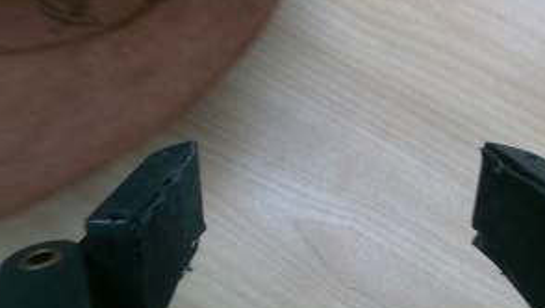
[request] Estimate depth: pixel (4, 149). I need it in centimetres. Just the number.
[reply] 16.8
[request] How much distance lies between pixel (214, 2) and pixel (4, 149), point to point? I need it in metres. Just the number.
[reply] 0.110
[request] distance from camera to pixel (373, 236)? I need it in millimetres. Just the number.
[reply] 179
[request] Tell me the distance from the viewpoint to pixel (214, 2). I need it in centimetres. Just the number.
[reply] 19.6
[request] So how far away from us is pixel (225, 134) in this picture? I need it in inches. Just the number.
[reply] 7.3
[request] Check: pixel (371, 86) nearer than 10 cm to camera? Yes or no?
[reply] No.
